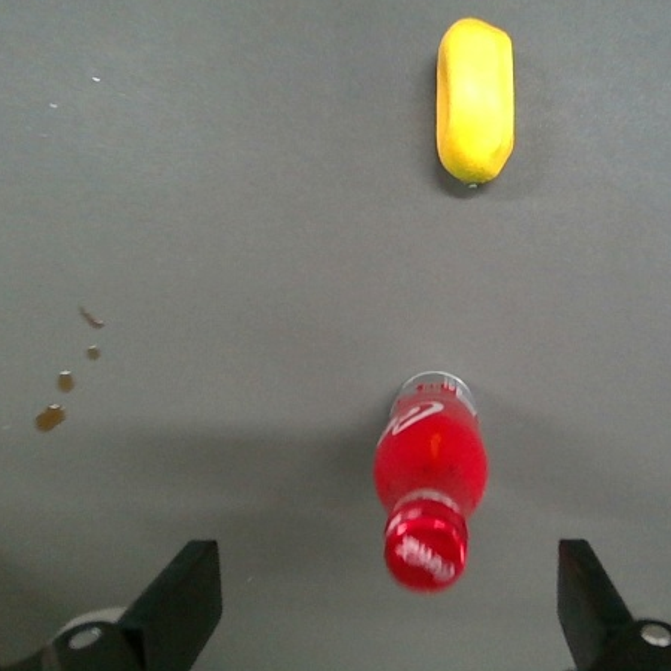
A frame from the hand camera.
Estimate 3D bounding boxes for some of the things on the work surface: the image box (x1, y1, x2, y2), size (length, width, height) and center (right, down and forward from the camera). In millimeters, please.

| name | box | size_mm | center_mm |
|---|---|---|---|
| red plastic bottle | [374, 371, 488, 592] | [44, 39, 192] | [45, 49, 265] |

